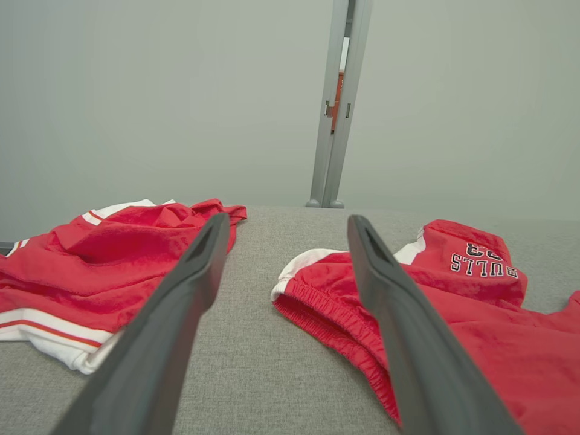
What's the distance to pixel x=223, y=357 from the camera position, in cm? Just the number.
22.7
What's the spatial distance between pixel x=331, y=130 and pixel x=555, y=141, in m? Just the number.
0.609
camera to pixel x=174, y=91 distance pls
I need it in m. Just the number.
0.644
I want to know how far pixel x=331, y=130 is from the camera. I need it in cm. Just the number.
73.0
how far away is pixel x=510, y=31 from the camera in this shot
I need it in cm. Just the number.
64.9
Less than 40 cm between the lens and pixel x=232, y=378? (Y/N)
Y.
